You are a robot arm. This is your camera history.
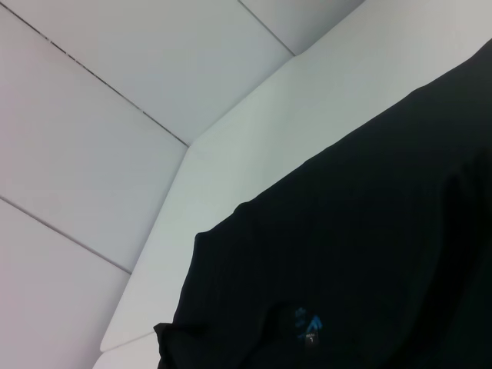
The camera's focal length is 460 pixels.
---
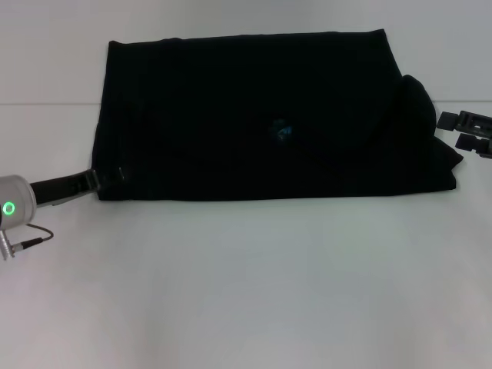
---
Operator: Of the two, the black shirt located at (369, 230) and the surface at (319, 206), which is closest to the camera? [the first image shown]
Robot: the black shirt located at (369, 230)
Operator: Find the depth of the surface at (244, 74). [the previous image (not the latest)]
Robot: 1029 millimeters
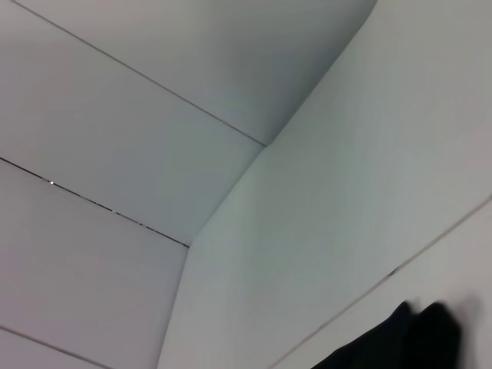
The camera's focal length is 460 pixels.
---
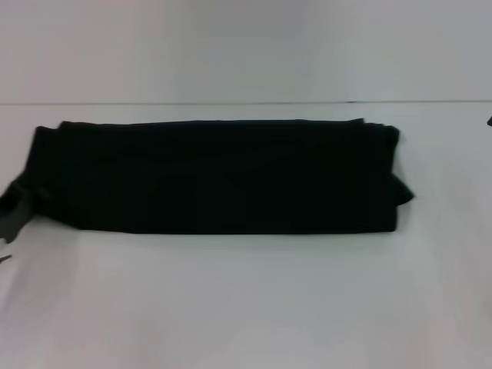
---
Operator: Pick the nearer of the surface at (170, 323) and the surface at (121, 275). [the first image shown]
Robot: the surface at (170, 323)
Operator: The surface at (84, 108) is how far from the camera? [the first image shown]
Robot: 1045 millimeters
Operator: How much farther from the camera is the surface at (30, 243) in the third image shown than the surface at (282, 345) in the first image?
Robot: 574 millimeters
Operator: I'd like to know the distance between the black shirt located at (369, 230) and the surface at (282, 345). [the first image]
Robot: 140 millimeters
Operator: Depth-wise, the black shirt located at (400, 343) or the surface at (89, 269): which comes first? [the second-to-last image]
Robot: the black shirt located at (400, 343)
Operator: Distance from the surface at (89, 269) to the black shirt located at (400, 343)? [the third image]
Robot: 844 millimeters
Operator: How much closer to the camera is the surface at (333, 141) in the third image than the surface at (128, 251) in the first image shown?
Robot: 260 millimeters
